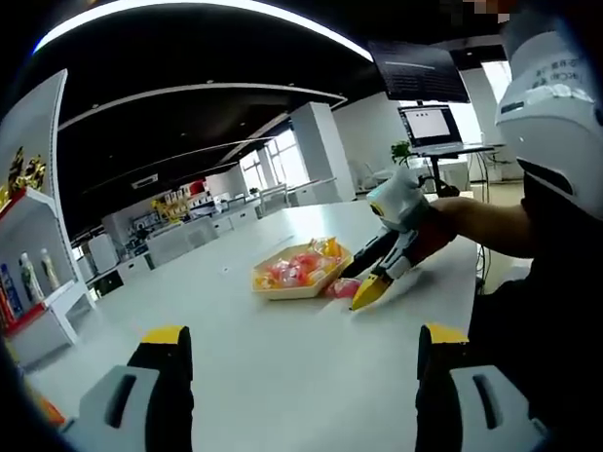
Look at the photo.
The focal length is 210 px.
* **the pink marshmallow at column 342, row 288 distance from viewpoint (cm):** 28.4
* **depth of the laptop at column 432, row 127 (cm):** 78.7
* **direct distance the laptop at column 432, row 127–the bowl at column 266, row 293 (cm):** 104.1
